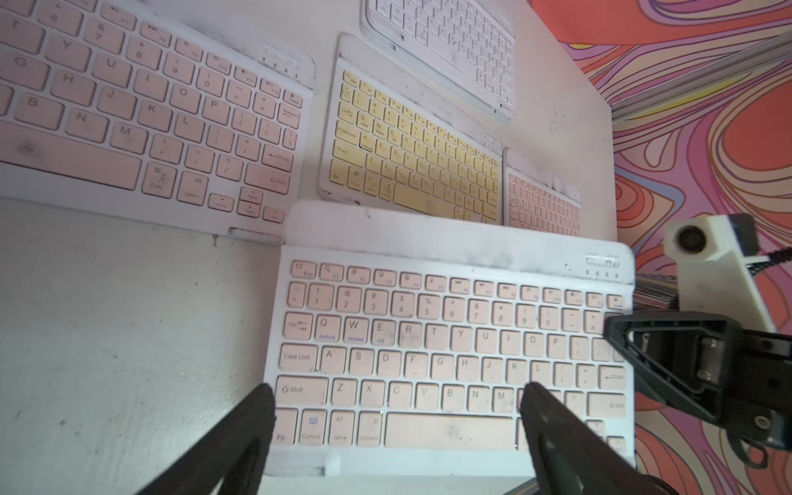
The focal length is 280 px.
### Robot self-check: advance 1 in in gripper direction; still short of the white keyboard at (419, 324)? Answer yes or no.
yes

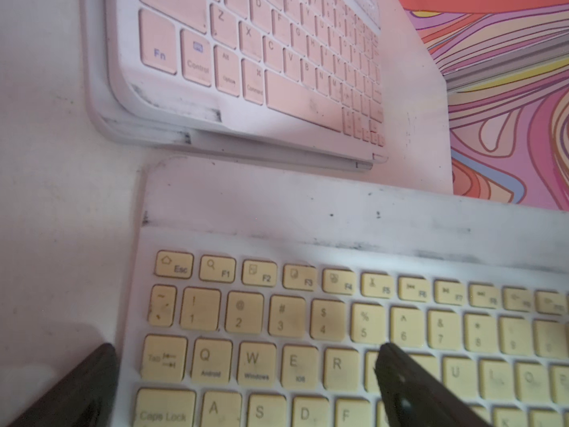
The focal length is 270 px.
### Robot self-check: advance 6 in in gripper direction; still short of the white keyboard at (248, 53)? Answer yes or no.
no

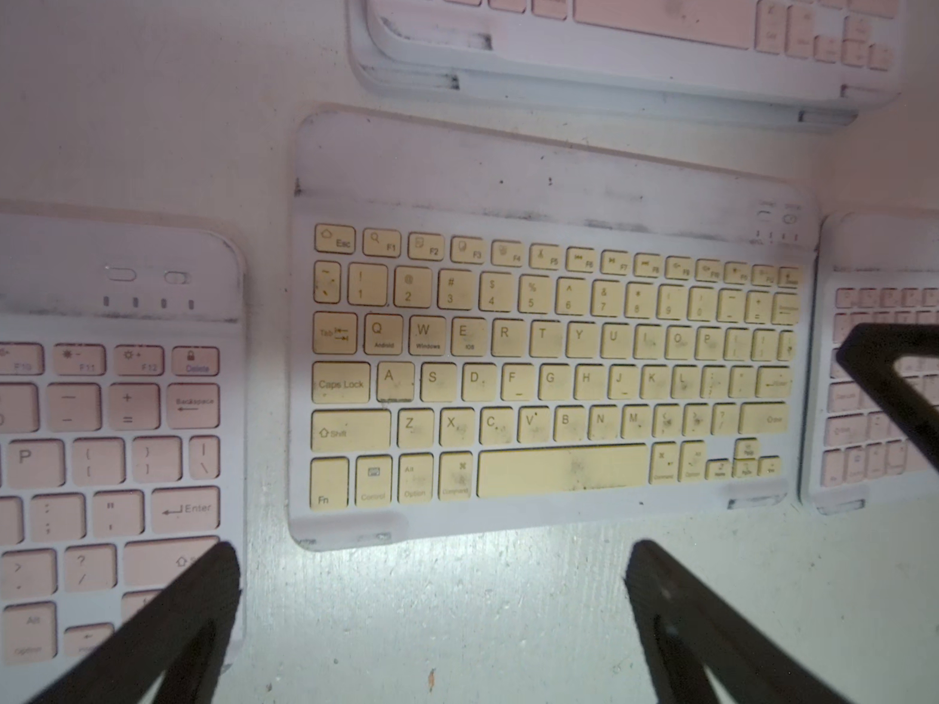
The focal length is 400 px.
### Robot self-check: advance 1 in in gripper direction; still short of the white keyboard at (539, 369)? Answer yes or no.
yes

